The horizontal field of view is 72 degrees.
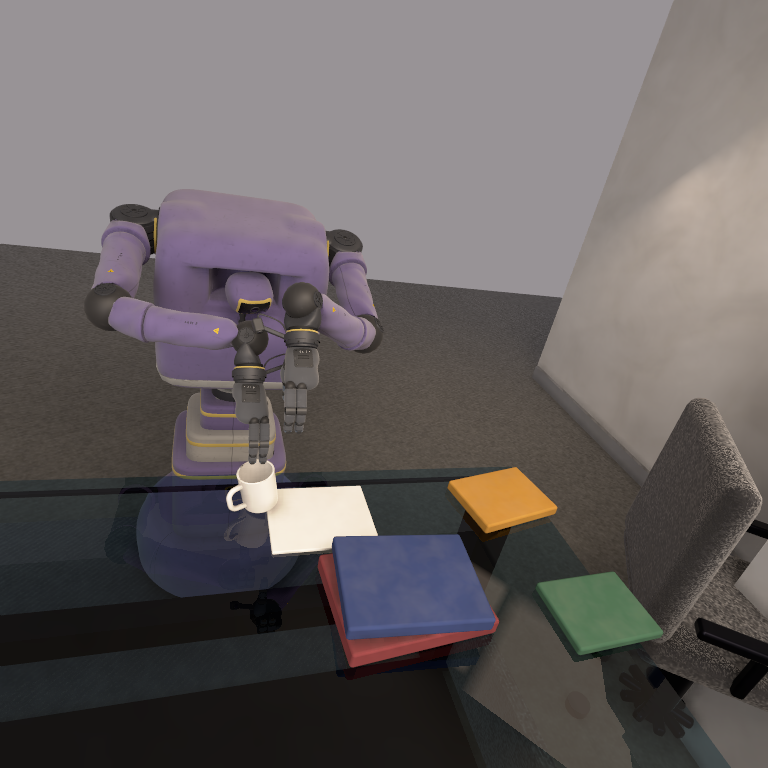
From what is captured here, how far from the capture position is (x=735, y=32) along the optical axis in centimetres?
239.5

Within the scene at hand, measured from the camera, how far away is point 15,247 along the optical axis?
13.136 ft

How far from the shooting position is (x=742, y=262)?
7.661 ft

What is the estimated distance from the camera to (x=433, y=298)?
15.897ft

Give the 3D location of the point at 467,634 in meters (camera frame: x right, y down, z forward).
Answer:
(0.145, 0.436, 0.919)

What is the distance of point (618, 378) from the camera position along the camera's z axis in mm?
3009

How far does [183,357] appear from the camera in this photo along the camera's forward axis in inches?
52.83

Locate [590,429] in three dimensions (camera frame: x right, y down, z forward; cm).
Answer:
(124.1, 27.3, 317.7)

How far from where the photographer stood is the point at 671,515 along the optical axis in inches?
50.85

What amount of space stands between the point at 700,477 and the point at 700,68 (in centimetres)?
235.2

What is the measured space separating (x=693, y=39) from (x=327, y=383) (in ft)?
8.415

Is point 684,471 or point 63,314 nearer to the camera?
point 684,471

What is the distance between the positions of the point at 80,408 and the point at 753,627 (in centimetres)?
266.8

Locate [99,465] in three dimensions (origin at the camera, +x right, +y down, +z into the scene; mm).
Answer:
(-1170, 335, 2174)

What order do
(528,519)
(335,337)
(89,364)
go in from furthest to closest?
(89,364)
(528,519)
(335,337)

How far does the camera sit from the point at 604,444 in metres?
3.065

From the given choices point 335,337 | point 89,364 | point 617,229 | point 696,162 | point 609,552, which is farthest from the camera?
point 617,229

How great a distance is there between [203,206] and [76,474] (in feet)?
4.527

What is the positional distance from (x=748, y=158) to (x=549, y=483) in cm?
171.3

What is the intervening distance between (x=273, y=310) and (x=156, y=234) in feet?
1.066

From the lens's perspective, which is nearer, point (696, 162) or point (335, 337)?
point (335, 337)

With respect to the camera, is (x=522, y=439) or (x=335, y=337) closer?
(x=335, y=337)

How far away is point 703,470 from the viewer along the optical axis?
120.0cm
